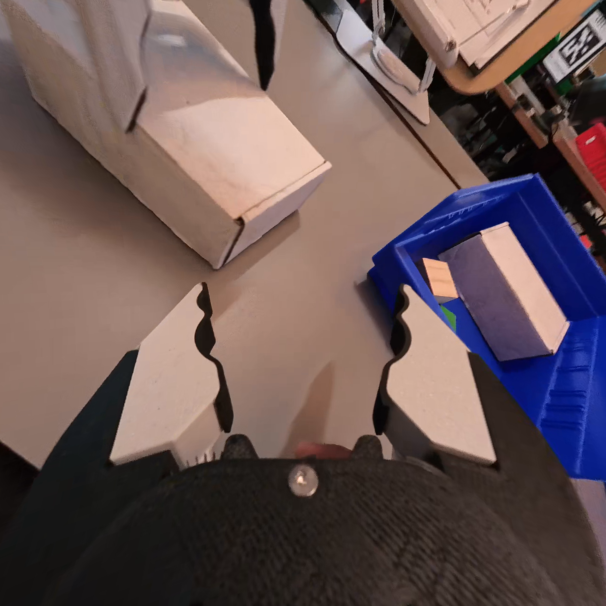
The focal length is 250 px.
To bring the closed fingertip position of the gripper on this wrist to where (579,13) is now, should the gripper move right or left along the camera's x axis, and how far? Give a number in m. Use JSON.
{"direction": "right", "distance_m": 0.332}

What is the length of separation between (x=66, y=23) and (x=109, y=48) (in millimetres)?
44

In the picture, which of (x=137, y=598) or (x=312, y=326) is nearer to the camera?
(x=137, y=598)

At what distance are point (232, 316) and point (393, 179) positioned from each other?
0.310 m

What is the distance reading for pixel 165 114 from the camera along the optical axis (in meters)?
0.135

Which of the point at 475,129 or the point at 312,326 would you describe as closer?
the point at 312,326

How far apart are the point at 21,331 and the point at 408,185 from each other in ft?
1.388

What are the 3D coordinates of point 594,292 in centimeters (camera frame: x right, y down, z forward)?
(38.0, -1.4, 33.1)

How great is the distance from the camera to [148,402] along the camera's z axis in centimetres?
6.8

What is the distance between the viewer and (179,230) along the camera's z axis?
166 millimetres

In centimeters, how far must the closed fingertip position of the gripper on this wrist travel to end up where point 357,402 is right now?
11.3

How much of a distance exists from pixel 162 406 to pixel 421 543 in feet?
0.207

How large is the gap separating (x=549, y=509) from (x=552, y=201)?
1.424 ft

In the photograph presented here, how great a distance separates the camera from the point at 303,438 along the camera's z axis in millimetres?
170

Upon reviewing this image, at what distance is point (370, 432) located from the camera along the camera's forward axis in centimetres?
19.7

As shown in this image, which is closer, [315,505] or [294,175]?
[315,505]

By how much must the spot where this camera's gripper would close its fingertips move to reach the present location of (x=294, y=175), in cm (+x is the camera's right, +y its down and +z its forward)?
(-0.6, -7.0, 1.6)

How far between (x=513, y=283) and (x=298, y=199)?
0.267m

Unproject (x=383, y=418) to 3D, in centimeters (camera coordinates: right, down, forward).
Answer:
(2.3, 3.3, 7.3)

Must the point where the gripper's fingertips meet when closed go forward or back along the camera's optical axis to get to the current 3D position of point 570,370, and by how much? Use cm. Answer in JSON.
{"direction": "forward", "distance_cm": 11.2}

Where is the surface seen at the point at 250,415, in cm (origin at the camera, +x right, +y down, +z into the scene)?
(-3.3, 7.0, 15.8)

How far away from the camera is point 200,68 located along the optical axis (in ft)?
0.526

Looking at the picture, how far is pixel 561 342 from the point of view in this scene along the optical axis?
1.039ft

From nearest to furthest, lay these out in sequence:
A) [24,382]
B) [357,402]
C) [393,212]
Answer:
1. [24,382]
2. [357,402]
3. [393,212]

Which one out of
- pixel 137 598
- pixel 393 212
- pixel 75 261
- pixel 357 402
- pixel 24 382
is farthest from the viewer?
pixel 393 212

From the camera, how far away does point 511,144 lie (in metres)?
1.335

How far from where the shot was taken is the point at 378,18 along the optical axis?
0.463m
